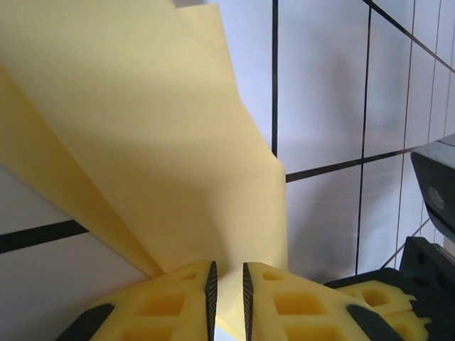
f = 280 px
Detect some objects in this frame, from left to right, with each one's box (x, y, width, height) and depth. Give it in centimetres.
1. yellow cloth: [0, 0, 287, 338], 8.1 cm
2. yellow cloth: [0, 5, 231, 272], 6.0 cm

